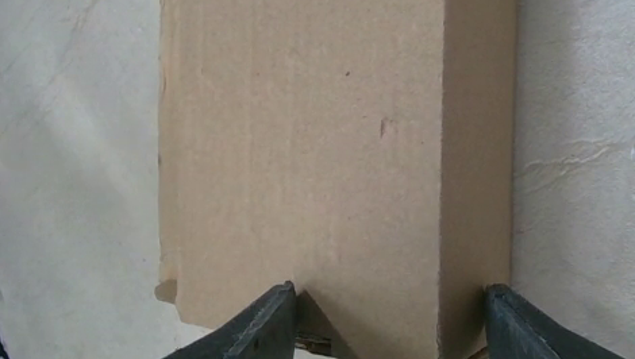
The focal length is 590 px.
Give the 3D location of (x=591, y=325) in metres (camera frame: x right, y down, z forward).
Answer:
(0.076, 0.041, 0.154)

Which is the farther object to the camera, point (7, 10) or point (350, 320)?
point (7, 10)

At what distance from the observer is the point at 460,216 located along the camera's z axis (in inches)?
5.35

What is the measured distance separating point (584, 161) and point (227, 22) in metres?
0.11

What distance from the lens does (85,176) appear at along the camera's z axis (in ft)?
1.03

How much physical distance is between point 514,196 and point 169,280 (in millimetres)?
110

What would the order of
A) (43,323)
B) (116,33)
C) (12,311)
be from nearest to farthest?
(116,33)
(43,323)
(12,311)

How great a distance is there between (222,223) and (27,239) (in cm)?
22.8

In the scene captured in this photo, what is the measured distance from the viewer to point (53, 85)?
0.33 m

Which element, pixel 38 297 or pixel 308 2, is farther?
pixel 38 297

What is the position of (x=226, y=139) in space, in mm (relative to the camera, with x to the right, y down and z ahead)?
(-25, -11, 170)

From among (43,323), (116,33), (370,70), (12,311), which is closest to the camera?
(370,70)

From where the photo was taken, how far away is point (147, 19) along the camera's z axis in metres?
0.28

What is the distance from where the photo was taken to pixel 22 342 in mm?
359

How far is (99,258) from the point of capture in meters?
0.31

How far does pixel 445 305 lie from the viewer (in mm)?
130

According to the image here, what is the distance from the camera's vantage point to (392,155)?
135 millimetres

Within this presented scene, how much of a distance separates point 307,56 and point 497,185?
61mm

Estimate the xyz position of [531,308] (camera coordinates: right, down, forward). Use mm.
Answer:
(45, 27, 118)

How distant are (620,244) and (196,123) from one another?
0.409ft

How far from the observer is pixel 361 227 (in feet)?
0.46

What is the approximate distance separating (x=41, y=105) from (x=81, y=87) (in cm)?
4.0

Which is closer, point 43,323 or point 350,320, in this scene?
point 350,320
